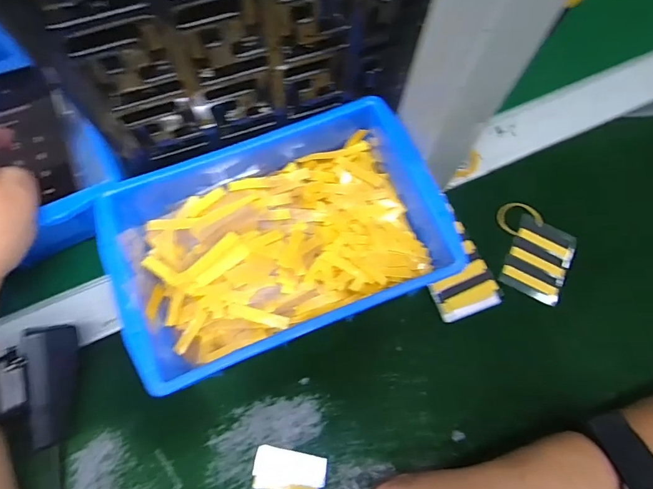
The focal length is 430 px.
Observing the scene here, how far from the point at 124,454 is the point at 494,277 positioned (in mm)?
280

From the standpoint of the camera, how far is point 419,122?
10.26 inches

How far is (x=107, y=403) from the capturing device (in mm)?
281

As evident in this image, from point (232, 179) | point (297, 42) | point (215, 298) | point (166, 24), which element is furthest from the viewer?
point (232, 179)

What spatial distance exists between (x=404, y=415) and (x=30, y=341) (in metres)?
0.23

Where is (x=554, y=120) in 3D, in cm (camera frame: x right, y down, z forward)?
(19.9, -10.8, 36.9)

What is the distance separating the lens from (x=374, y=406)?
0.28m

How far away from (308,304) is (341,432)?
3.44 inches

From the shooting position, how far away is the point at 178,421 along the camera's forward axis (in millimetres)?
282

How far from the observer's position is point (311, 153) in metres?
0.31

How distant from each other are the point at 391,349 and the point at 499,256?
110 millimetres

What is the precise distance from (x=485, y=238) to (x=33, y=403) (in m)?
0.32

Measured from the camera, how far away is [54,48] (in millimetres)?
176

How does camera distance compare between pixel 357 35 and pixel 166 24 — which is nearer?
pixel 166 24

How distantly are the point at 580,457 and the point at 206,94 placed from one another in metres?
0.28

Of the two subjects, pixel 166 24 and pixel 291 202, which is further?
pixel 291 202

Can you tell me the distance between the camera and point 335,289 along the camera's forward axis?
0.920 feet

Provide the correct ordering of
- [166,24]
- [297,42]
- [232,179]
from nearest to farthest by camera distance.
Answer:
[166,24]
[297,42]
[232,179]

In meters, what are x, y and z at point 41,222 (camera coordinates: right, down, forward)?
(-0.174, -0.014, 0.262)

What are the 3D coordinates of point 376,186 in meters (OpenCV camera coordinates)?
(0.035, -0.041, 0.301)

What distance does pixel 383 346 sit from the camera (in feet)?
0.98

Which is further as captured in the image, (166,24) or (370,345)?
(370,345)

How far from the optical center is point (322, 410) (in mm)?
286
